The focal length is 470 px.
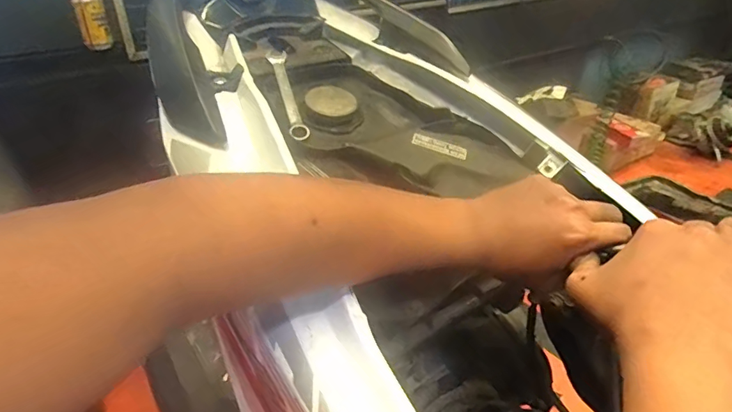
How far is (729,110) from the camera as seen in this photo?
89.88 inches

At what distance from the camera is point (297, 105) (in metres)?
0.490

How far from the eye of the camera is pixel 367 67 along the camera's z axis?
56.9 cm

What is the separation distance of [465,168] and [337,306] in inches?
8.25

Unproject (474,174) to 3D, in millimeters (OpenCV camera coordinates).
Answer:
(104, -30, 452)

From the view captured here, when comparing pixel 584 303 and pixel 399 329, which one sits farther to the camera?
pixel 399 329

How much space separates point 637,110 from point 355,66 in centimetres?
232.7

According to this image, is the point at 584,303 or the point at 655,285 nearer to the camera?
the point at 655,285

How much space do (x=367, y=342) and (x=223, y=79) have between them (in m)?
0.310

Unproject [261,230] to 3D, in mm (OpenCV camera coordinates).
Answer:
(-48, 11, 216)

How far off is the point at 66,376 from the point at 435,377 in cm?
46.4

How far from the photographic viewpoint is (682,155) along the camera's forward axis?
2384mm

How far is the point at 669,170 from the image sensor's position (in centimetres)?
218.4

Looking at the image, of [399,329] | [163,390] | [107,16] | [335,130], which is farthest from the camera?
[107,16]

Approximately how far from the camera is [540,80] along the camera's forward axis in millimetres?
2316

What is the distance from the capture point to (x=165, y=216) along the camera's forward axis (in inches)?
7.67

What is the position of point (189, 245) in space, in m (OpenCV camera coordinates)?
(-0.072, 0.016, 0.195)

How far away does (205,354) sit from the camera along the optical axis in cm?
71.3

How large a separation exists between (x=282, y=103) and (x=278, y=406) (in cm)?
28.5

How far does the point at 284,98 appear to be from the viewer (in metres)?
0.477

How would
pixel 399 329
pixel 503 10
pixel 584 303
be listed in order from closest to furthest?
pixel 584 303
pixel 399 329
pixel 503 10

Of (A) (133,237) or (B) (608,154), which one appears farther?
(B) (608,154)

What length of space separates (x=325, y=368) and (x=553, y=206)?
0.655 feet
